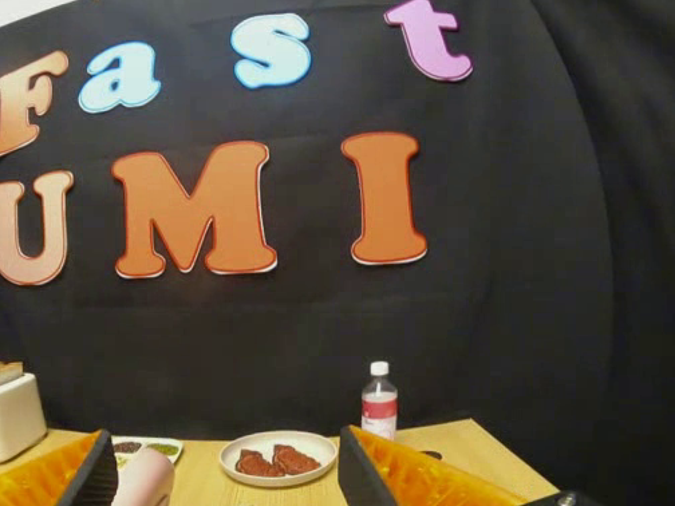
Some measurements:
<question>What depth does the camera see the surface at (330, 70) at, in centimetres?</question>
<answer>86.1 centimetres</answer>
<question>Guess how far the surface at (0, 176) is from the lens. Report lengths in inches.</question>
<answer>32.9 inches</answer>
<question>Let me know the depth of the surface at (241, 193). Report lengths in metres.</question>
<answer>0.841 metres</answer>
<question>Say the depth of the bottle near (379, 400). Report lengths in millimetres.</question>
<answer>644 millimetres</answer>
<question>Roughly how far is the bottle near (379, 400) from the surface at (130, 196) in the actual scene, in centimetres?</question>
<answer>66.9 centimetres</answer>
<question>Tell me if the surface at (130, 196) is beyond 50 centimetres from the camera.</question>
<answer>yep</answer>
